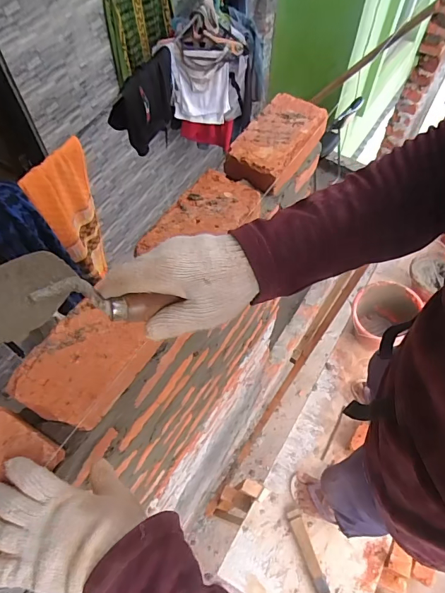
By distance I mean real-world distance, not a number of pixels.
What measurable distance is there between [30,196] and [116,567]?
2.839ft

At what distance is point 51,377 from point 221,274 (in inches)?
10.06

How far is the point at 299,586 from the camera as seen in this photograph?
3.271 ft

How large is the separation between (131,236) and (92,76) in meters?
1.065

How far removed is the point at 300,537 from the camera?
42.15 inches

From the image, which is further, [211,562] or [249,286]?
[211,562]

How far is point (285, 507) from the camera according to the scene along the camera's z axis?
1112 mm

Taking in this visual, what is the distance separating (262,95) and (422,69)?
962mm

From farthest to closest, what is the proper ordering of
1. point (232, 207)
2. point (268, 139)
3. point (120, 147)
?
point (120, 147)
point (268, 139)
point (232, 207)

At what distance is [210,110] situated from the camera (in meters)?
2.180

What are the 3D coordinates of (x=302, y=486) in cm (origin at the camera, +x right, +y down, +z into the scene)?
(24.3, 57.6, 112.6)

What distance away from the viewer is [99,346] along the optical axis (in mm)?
470

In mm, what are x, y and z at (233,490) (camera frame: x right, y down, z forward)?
(37, 613, 1188)

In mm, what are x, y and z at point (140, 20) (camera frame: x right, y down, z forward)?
(-400, -1362, 2096)

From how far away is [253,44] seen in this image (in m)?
2.129

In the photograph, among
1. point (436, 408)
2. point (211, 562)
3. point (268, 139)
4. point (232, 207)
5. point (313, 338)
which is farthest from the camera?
point (211, 562)

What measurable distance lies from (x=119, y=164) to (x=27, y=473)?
2.355 meters

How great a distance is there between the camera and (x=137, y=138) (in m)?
1.542

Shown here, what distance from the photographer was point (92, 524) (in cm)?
33.8

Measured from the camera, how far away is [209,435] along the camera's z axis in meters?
1.215

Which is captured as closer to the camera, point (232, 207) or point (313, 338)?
point (232, 207)

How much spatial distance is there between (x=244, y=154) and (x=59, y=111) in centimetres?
165.4

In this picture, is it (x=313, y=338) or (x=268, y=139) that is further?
(x=313, y=338)
